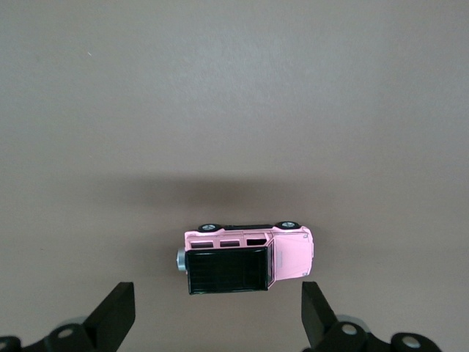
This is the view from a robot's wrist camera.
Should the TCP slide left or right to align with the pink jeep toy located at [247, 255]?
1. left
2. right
2
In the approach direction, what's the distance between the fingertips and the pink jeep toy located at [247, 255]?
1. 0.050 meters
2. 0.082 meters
2
